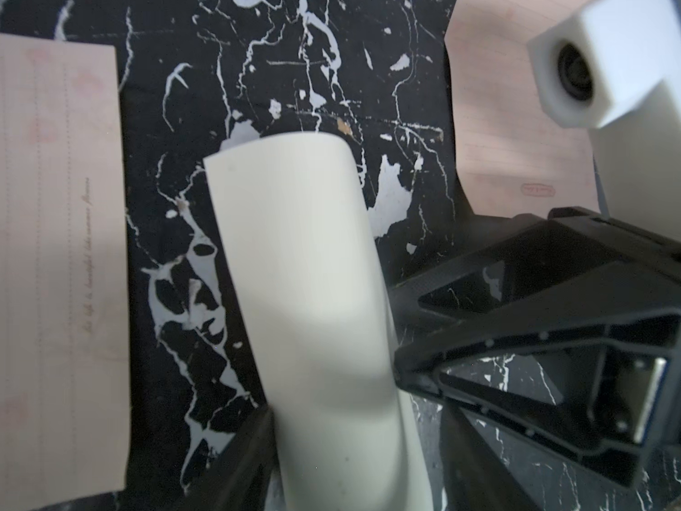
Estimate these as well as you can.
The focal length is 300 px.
1. Ranking the point at <408, 475> and the point at <676, 108> by distance from the camera, which comes out farther?
the point at <408, 475>
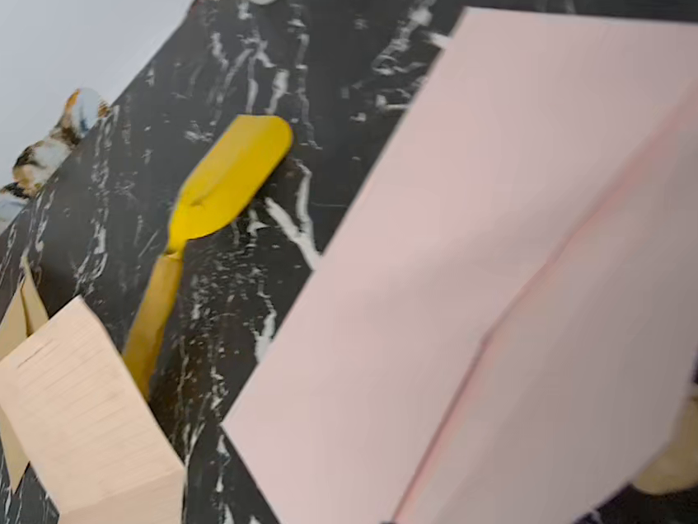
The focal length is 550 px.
2. Ranking the point at <422, 48> and the point at <209, 31> by distance from the camera, which comes out farther?
the point at <209, 31>
